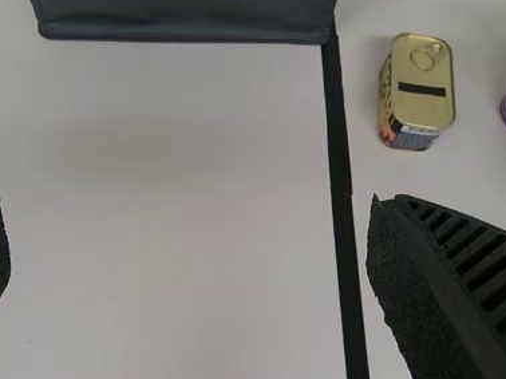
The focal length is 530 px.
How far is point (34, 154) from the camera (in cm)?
48.0
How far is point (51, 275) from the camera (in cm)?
43.4
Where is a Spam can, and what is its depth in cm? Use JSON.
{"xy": [416, 77], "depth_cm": 47.0}
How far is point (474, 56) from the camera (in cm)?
53.8
